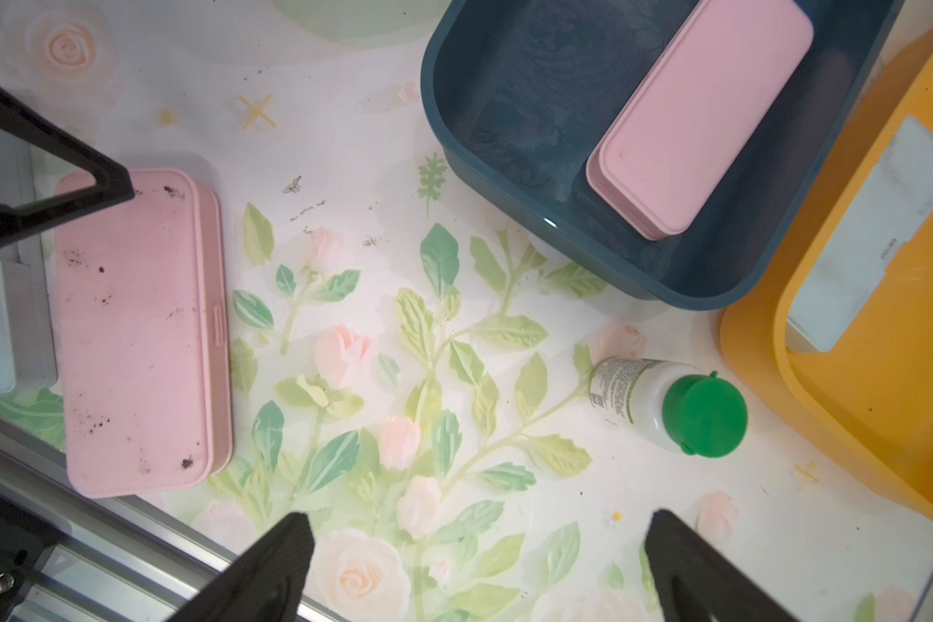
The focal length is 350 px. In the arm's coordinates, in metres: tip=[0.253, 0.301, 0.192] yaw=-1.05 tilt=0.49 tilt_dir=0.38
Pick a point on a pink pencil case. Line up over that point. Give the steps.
Pink pencil case: at (678, 135)
Spot straight below the gripper: (461, 398)
Offset right in the image ≈ 0.159 m
Offset up in the image ≈ 0.188 m
Image right, in the arm's axes = (cos(yaw), sin(yaw)) = (cos(-1.05), sin(-1.05)) = (0.498, -0.867)
Image up, in the arm's axes = (-sin(yaw), cos(yaw)) = (0.867, 0.498)
Move = offset right × image right + offset up × image up = 0.159 × (0.498, -0.867) + 0.188 × (0.867, 0.498) = (0.242, -0.044) m
Target = tip + move = (0.253, 0.301) + (0.242, -0.044) = (0.495, 0.257) m
Length of the move = √(0.242² + (-0.044)²) = 0.246 m
Lined up before moving (within 0.02 m)? 0.246 ≥ 0.02, so no
